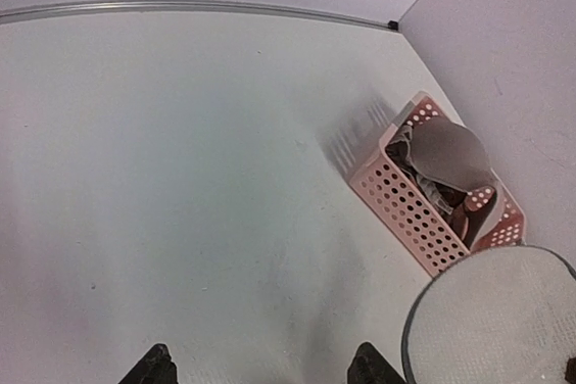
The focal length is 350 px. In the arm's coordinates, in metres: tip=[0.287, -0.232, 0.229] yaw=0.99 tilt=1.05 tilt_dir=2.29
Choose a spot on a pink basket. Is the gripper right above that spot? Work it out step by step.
Pink basket: at (405, 201)
Spot straight below the gripper: (158, 365)
Offset right in the image: about 0.256 m
Offset up in the image: about 0.186 m
Image right, in the arm's axes = (cos(yaw), sin(yaw)) = (cos(0.99), sin(0.99)) = (0.549, 0.836)
Image up, in the arm's axes = (-sin(yaw), cos(yaw)) = (-0.836, 0.549)
Move = offset right * image right + offset up * image up = 0.256 * (0.549, 0.836) + 0.186 * (-0.836, 0.549) = (-0.015, 0.316) m
New position = tip + move = (0.287, -0.232) + (-0.015, 0.316) = (0.272, 0.084) m
Length of the move = sqrt((-0.015)^2 + 0.316^2) = 0.316 m
Lined up (within 0.02 m)? 0.316 >= 0.02, so no
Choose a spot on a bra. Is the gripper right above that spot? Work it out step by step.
Bra: at (449, 153)
Spot straight below the gripper: (158, 365)
Offset right in the image: about 0.319 m
Offset up in the image: about 0.250 m
Image right, in the arm's axes = (cos(yaw), sin(yaw)) = (cos(0.99), sin(0.99)) = (0.549, 0.836)
Image up, in the arm's axes = (-sin(yaw), cos(yaw)) = (-0.836, 0.549)
Move = offset right * image right + offset up * image up = 0.319 * (0.549, 0.836) + 0.250 * (-0.836, 0.549) = (-0.034, 0.404) m
New position = tip + move = (0.287, -0.232) + (-0.034, 0.404) = (0.253, 0.172) m
Length of the move = sqrt((-0.034)^2 + 0.404^2) = 0.405 m
Lined up (within 0.02 m)? 0.405 >= 0.02, so no
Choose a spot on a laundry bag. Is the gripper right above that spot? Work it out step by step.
Laundry bag: at (500, 337)
Spot straight below the gripper: (158, 365)
Offset right in the image: about 0.210 m
Offset up in the image: about 0.004 m
Image right, in the arm's axes = (cos(yaw), sin(yaw)) = (cos(0.99), sin(0.99)) = (0.549, 0.836)
Image up, in the arm's axes = (-sin(yaw), cos(yaw)) = (-0.836, 0.549)
Move = offset right * image right + offset up * image up = 0.210 * (0.549, 0.836) + 0.004 * (-0.836, 0.549) = (0.112, 0.178) m
New position = tip + move = (0.287, -0.232) + (0.112, 0.178) = (0.399, -0.054) m
Length of the move = sqrt(0.112^2 + 0.178^2) = 0.210 m
Lined up (within 0.02 m)? 0.210 >= 0.02, so no
